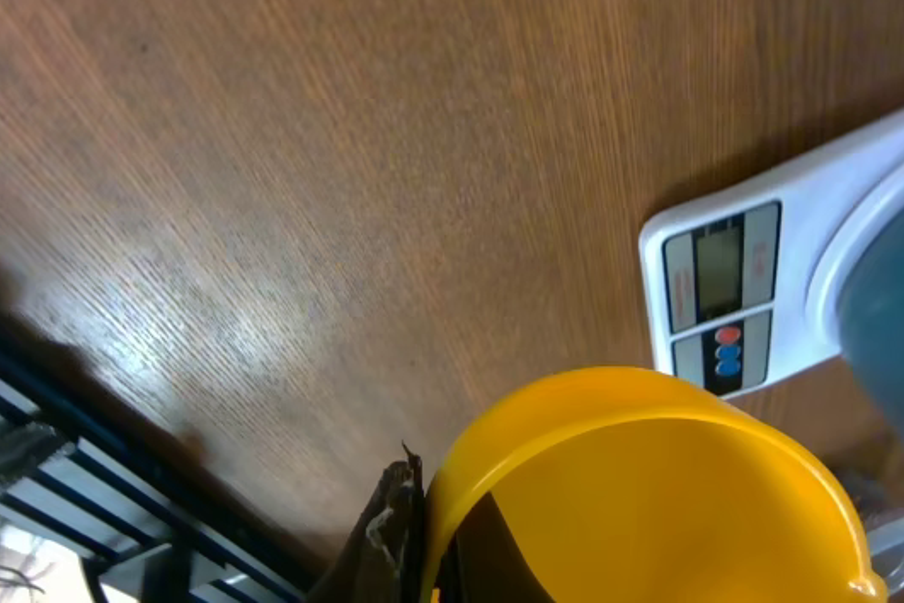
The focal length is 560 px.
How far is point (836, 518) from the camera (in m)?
0.089
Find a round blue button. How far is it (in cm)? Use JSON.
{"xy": [729, 365], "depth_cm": 32.1}
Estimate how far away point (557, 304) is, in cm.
28.2
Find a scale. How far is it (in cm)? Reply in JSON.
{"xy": [753, 251], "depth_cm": 26.5}
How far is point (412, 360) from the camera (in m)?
0.282
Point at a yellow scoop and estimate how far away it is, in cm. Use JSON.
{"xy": [669, 503], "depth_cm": 10.2}
